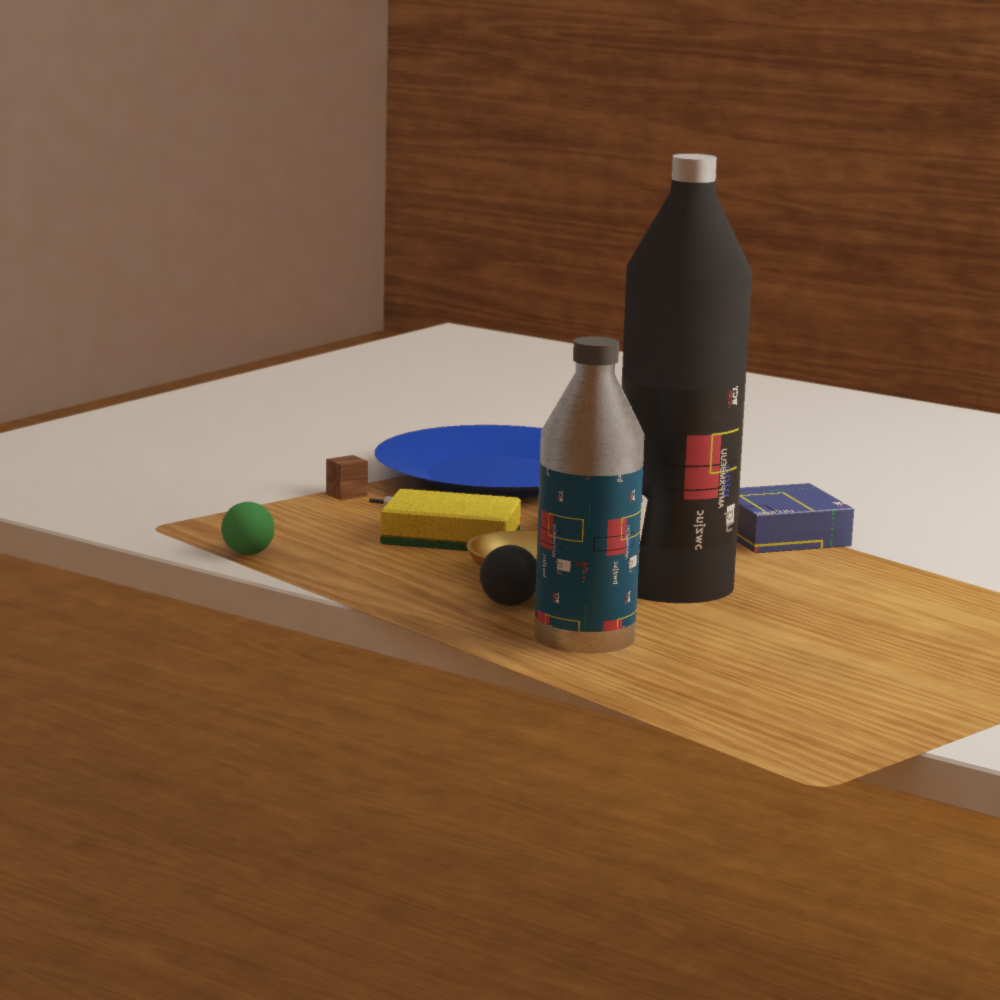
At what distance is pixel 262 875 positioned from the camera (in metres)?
2.731

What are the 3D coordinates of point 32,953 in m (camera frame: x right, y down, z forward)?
(-0.502, 0.487, 2.525)

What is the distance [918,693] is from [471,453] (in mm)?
635

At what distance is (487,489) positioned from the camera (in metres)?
1.901

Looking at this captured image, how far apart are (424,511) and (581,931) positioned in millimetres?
970

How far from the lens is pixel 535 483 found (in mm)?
1957

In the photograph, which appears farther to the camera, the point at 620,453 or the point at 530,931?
the point at 530,931

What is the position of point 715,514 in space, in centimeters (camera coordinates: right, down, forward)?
(15.2, 1.0, 165.8)

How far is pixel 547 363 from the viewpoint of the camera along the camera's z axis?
243.5cm

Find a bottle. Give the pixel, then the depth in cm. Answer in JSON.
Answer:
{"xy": [589, 510], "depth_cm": 153.3}

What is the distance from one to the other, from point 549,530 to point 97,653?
2.016m

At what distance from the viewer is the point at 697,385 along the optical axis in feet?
5.337

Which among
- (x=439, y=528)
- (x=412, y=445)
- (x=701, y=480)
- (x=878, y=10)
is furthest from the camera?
(x=878, y=10)

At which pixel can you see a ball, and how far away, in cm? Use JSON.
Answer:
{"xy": [509, 575], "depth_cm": 162.9}

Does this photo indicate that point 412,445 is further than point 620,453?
Yes

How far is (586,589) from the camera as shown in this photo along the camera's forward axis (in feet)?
5.078

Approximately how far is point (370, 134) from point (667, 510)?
4.100 metres

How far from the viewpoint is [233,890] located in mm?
2690

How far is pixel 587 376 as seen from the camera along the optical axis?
153.2cm
